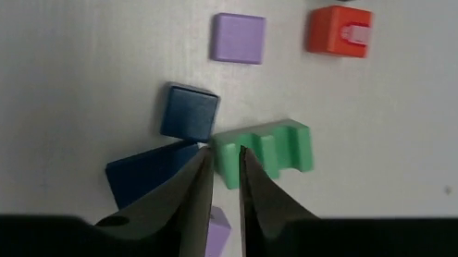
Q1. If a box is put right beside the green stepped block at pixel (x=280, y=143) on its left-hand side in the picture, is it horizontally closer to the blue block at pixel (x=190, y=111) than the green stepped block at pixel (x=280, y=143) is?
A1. yes

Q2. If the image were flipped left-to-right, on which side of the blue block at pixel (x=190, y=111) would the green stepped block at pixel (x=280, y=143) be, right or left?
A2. left

